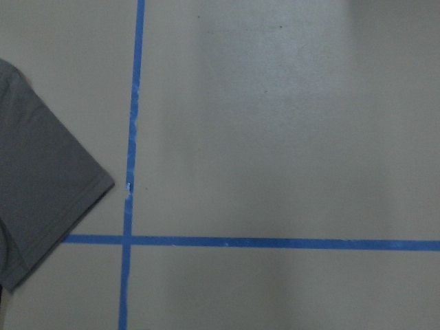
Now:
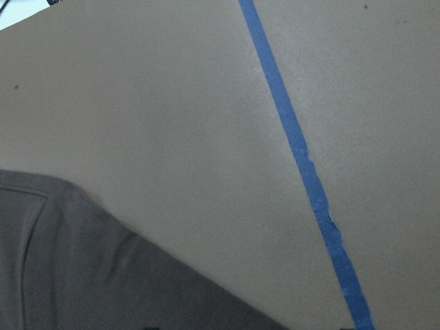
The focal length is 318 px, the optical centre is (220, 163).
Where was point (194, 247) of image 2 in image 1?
[70, 120]
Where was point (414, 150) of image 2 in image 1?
[184, 101]
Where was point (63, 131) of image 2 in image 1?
[19, 36]
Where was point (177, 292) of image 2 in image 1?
[56, 138]
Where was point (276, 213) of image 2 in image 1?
[113, 113]
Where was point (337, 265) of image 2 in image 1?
[130, 143]
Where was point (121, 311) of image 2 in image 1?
[28, 140]
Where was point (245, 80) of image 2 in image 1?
[124, 38]
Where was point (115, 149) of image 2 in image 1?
[46, 57]
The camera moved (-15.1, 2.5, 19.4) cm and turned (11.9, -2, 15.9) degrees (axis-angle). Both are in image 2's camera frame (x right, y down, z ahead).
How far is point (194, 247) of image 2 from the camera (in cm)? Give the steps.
In image 1: (70, 120)
Lens distortion: small
With the camera's turn undone = (70, 120) rotated by (-11.9, 2, -15.9) degrees = (85, 227)
Parallax in x = 85 - 194 = -109 px
Pixels from centre = 85 - 220 = -135 px
Depth = (focal length × move right - pixels from centre × move ahead) / parallax = (318 × (-15.1) - (-135) × 19.4) / (-109) = (-4801.8 - (-2619)) / (-109) = -2182.8 / (-109) = 20.0 cm
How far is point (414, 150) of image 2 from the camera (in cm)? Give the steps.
In image 1: (184, 101)
Lens distortion: small
With the camera's turn undone = (184, 101) rotated by (-11.9, 2, -15.9) degrees = (189, 178)
Parallax in x = 189 - 414 = -225 px
Pixels from centre = 189 - 220 = -31 px
Depth = (focal length × move right - pixels from centre × move ahead) / parallax = (318 × (-15.1) - (-31) × 19.4) / (-225) = (-4801.8 - (-601.4)) / (-225) = -4200.4 / (-225) = 18.7 cm
